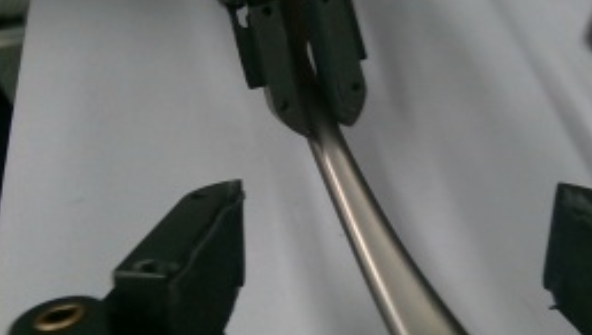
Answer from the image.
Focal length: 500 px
Report the depth difference of the spot at 12,221 with respect to the spot at 338,276. Measure in cm. Answer in JSON. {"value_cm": 2.8}
is the spot at 278,3 nearer to camera compared to the spot at 455,26
Answer in JSON. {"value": true}
Guess how far the spot at 177,164 is from the lens. Measure in cm. Answer in JSON. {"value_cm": 20.6}
Quick one: the spot at 363,226 or the spot at 471,44, which is farther out from the camera? Answer in JSON. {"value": "spot at 471,44"}
distance from the spot at 363,226 to the spot at 278,3? Measure in cm. Answer in JSON. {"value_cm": 6.6}
